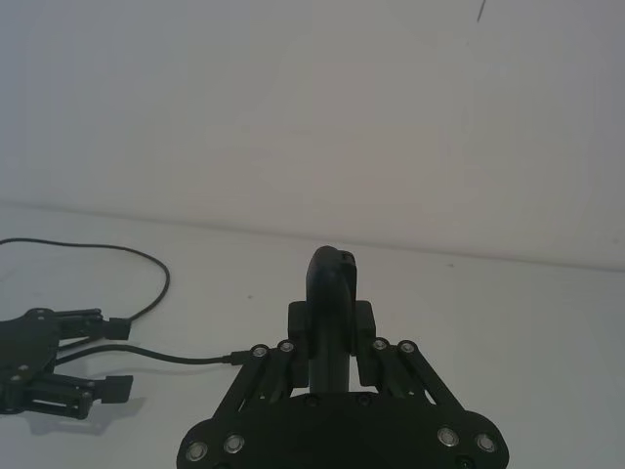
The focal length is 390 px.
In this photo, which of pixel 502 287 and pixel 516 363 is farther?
pixel 502 287

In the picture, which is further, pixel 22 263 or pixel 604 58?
pixel 22 263

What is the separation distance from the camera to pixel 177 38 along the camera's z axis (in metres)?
0.500

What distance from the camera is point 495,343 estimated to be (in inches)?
14.85

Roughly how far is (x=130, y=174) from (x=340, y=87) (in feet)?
1.224

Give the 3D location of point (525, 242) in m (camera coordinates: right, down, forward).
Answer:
(0.297, 0.012, 0.535)

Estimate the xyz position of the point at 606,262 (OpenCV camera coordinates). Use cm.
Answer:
(40.2, 3.8, 52.1)

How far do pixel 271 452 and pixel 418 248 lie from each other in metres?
0.512

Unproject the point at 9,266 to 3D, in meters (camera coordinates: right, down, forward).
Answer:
(-0.400, 0.042, 0.498)

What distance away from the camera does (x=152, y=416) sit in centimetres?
29.6

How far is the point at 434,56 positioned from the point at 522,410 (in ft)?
1.245

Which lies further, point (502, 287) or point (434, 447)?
point (502, 287)

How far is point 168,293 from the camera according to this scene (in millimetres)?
446

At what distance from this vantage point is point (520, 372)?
34.6cm

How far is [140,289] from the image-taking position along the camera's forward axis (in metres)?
0.455

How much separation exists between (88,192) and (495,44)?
2.160 ft

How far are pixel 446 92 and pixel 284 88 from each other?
0.205m

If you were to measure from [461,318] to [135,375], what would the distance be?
1.055ft

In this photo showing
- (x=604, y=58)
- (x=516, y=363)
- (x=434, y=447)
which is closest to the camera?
(x=434, y=447)

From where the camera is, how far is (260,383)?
13.2 cm

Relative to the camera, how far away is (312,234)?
601 millimetres

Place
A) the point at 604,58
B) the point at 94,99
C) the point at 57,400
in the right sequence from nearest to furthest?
the point at 57,400 < the point at 604,58 < the point at 94,99

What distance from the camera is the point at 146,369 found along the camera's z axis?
0.336 metres
